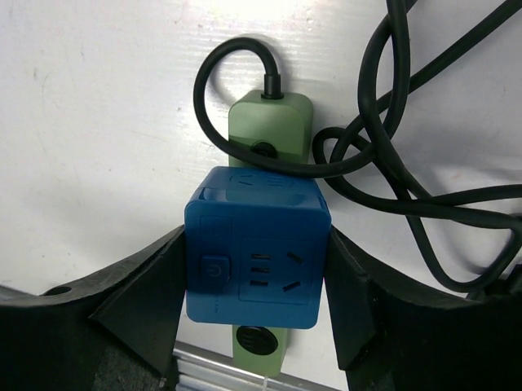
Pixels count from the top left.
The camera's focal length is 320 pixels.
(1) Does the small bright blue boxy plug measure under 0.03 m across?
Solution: No
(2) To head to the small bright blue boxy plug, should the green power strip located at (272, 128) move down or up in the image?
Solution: Down
